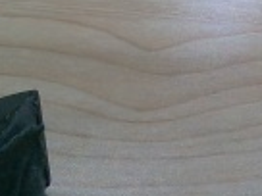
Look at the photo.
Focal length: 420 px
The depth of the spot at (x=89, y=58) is 14.1 centimeters.
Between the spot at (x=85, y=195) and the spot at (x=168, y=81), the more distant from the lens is the spot at (x=168, y=81).
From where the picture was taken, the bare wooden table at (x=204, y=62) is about 14.2 centimeters away.
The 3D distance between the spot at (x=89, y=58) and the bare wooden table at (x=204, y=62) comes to 3.8 centimeters.
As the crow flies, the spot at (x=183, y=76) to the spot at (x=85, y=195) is 5.0 centimeters.
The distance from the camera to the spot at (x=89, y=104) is 13.0 centimeters.
